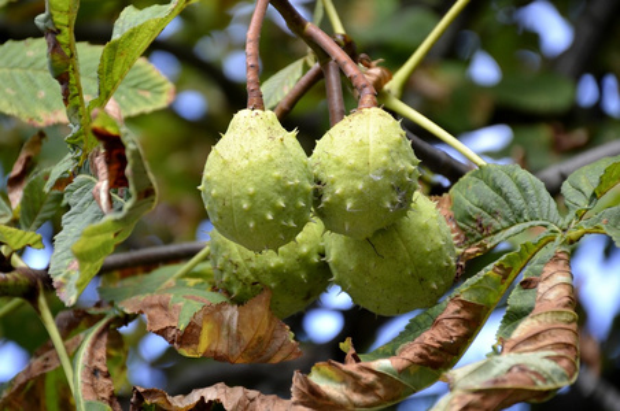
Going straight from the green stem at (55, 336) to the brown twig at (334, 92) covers sixteen centimetres.
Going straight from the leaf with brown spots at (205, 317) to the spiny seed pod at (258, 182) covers seven centimetres.
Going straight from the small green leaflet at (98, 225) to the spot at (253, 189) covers seven centimetres.
